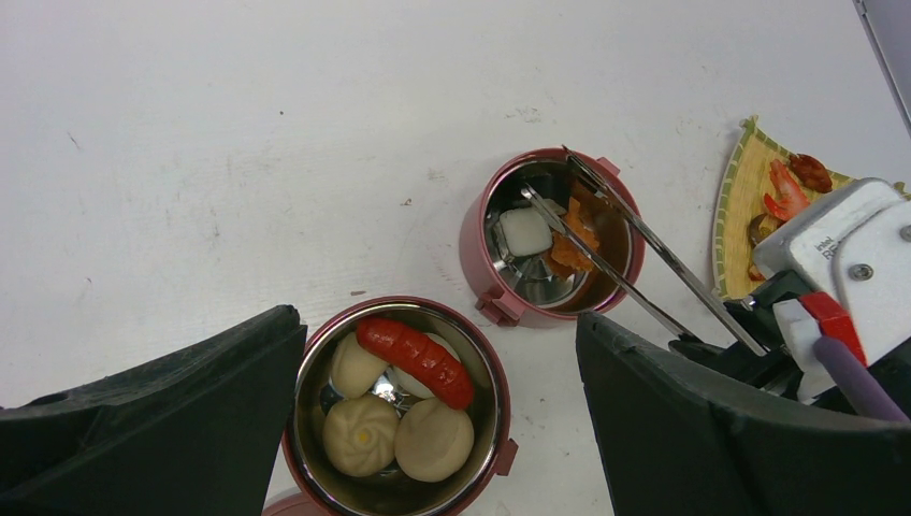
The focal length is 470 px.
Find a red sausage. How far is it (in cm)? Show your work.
Position in the image: (414, 360)
Endpoints: (362, 320), (473, 394)
Apparent size = √((473 − 362)² + (394 − 320)²) = 133 px
True size ≈ 9.2 cm
Distance = focal length × true size ÷ apparent size = 470 × 9.2 ÷ 133 = 32.5 cm
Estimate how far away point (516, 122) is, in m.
0.465
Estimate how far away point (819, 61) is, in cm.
57.9
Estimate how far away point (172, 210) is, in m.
0.377
